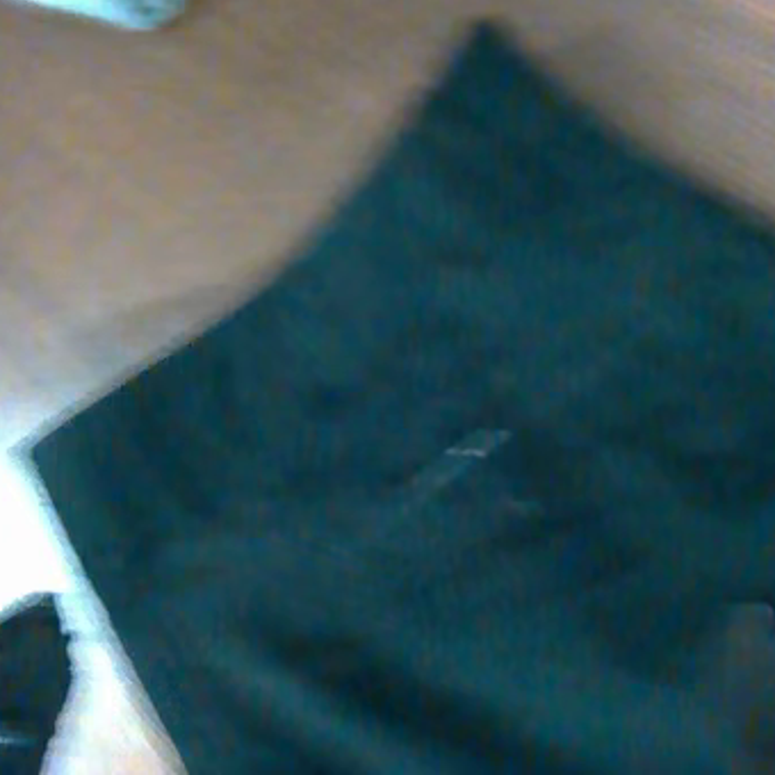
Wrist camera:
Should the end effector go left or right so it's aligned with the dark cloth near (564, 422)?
right
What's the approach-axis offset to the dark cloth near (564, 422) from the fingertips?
14.3 cm
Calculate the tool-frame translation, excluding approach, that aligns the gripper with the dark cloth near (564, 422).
5.4 cm to the right; 4.9 cm down
